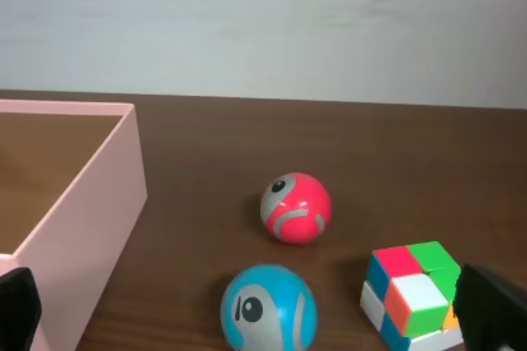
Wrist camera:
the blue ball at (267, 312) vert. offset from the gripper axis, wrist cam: Down: 114 millimeters.
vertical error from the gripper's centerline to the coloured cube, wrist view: Down: 115 millimeters.
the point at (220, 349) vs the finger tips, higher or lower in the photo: Lower.
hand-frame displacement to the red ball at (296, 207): Right: 46 millimeters, down: 114 millimeters, forward: 203 millimeters.
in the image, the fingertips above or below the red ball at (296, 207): Below.
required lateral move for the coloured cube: Right.
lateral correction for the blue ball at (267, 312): Right: 17 millimeters.
